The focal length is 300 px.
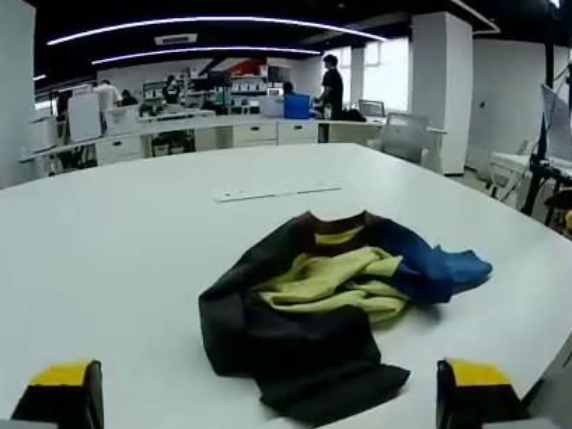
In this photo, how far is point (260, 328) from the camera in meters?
0.218

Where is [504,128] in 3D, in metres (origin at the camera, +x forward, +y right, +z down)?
(3.855, 3.703, -1.537)

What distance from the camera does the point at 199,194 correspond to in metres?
0.640

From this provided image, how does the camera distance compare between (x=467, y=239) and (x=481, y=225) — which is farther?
(x=481, y=225)

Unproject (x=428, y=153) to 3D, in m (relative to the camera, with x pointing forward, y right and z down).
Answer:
(2.835, 1.506, -0.664)

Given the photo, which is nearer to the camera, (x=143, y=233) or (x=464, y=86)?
(x=143, y=233)

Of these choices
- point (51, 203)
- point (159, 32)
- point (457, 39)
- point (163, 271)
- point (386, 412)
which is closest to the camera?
point (386, 412)

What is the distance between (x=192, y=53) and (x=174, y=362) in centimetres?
715.9

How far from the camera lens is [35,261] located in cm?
35.8

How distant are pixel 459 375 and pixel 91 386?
125 millimetres

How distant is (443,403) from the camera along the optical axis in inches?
2.94

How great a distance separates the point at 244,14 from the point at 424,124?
3.742m

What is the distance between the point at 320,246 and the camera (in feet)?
1.172

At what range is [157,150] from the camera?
4.518 meters

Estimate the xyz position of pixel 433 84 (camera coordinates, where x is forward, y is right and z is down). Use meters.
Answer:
(3.872, 2.307, -2.043)

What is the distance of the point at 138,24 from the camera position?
12.418ft

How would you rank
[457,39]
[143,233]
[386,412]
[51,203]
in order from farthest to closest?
[457,39]
[51,203]
[143,233]
[386,412]

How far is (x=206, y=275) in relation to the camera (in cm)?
35.7

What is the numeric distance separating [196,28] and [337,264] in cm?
658.7

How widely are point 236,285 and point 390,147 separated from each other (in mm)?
3017

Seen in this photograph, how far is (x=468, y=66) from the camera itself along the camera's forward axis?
368.4 cm

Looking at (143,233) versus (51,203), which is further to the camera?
(51,203)

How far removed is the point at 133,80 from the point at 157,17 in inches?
90.00
